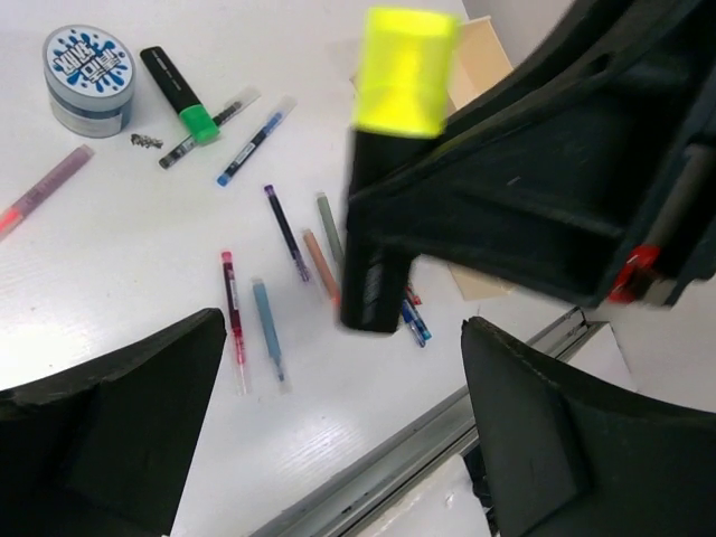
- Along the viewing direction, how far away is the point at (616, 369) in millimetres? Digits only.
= 737
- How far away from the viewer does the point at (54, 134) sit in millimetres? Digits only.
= 384
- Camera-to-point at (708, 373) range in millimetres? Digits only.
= 655
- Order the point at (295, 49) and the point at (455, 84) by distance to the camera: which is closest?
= point at (295, 49)
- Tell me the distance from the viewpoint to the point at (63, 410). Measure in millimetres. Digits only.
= 70
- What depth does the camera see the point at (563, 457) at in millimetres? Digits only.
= 75
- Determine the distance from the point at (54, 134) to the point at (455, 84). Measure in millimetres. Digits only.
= 530
